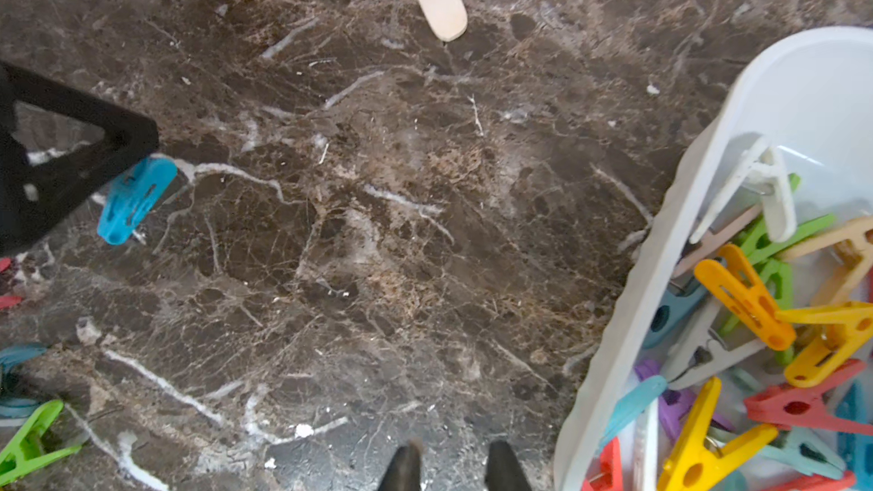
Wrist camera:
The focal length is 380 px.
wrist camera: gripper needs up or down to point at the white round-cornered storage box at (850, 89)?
Up

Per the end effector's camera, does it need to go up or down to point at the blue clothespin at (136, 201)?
Up

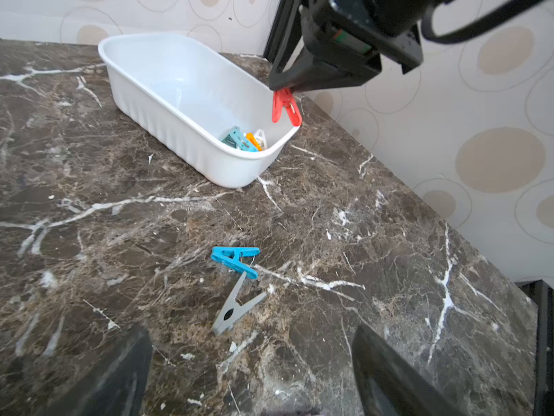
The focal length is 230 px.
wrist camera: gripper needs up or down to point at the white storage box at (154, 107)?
Up

